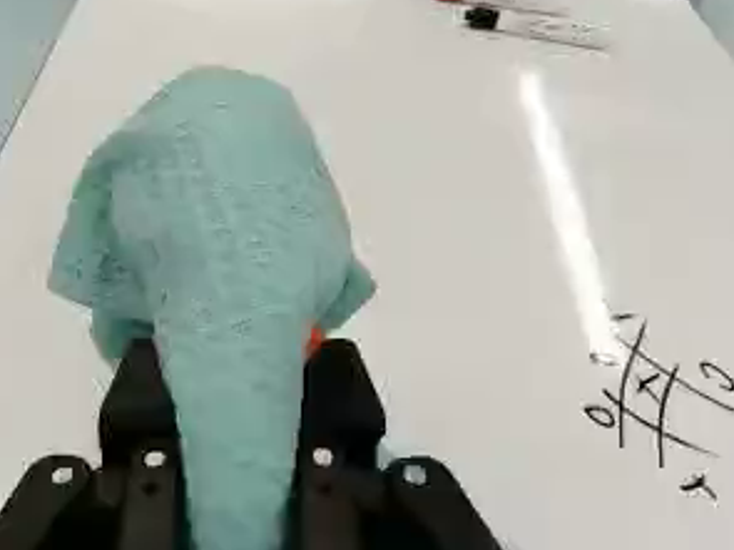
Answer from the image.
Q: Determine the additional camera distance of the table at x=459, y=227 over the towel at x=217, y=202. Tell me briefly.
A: by 26.4 centimeters
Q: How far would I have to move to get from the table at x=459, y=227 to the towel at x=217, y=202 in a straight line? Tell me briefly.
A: About 28.0 centimeters apart.
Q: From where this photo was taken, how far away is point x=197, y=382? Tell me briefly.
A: Depth: 13.4 centimeters.
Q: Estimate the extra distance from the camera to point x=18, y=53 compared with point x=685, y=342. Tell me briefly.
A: 131.2 centimeters, approximately.
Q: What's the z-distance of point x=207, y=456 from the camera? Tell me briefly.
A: Estimated at 12.9 centimeters.
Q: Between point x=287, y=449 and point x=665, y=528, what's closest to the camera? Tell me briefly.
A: Pretty sure it's point x=287, y=449.
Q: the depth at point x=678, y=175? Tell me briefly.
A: Roughly 46.6 centimeters.
